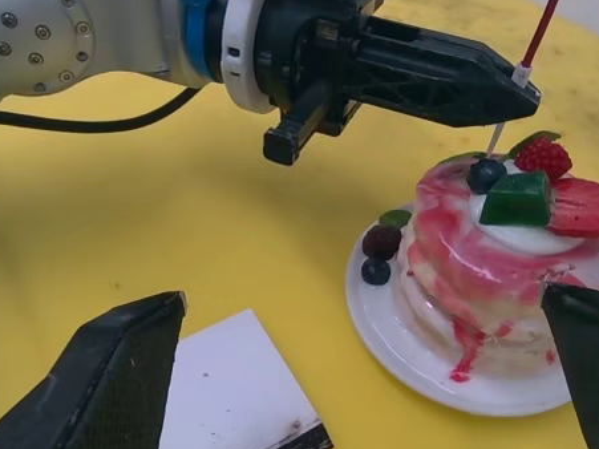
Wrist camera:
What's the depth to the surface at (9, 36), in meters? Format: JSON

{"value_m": 0.212}

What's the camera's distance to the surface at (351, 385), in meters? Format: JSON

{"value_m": 0.222}

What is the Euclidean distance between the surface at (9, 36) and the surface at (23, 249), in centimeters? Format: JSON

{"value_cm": 11.1}

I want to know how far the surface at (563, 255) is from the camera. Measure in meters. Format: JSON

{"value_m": 0.178}

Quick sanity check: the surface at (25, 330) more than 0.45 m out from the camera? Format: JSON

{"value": false}

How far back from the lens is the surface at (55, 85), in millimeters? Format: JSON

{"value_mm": 233}

